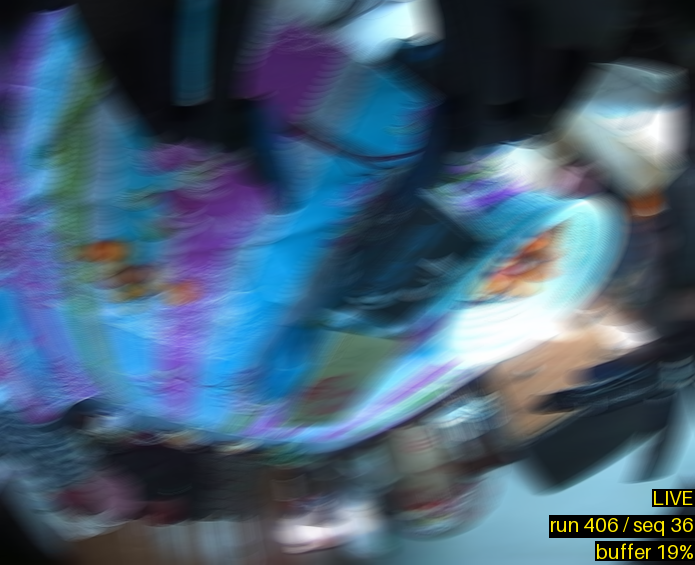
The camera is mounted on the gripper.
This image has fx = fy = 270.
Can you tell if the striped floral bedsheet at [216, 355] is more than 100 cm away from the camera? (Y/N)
N
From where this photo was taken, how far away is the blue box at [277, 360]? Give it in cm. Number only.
42.1
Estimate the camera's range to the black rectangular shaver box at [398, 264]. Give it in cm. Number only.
26.3
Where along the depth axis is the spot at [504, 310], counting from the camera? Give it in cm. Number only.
46.7
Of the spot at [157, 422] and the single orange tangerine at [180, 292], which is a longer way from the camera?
spot at [157, 422]
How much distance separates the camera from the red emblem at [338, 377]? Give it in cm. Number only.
36.6
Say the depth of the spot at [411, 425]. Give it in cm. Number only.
150.3
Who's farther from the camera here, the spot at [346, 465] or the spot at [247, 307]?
spot at [346, 465]
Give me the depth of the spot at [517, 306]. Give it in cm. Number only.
46.0
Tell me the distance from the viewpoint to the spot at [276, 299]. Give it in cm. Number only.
38.4
